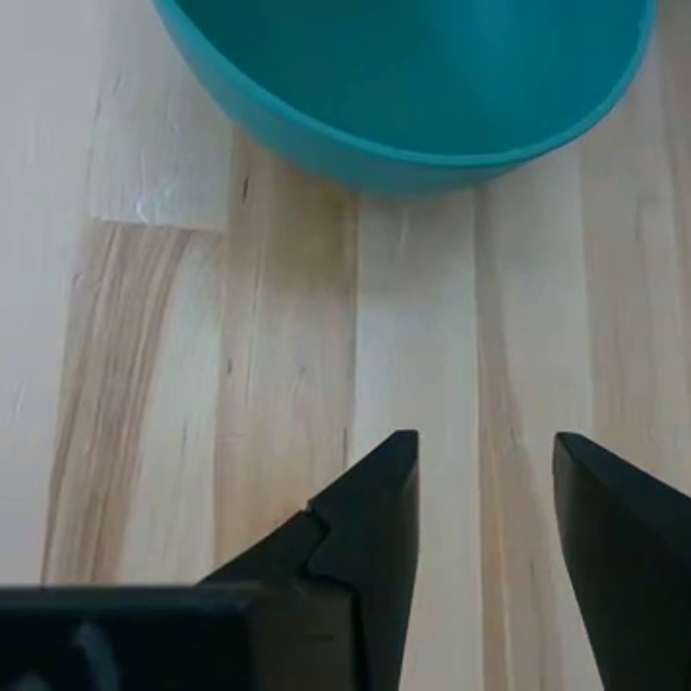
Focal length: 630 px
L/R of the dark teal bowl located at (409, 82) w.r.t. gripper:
left
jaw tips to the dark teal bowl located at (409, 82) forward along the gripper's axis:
152 mm
